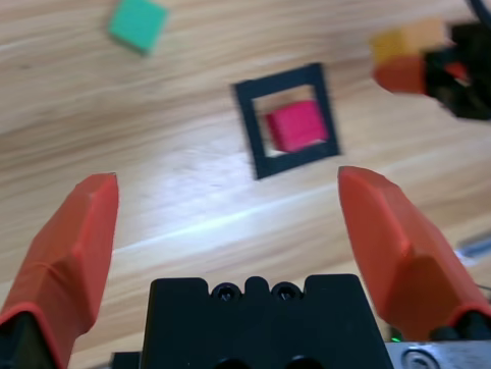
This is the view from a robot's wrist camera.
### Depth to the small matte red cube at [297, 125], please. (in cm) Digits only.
38.1

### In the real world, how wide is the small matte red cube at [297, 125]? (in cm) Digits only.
5.3

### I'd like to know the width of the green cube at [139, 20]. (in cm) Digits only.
4.3

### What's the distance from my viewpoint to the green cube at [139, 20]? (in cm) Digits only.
35.0

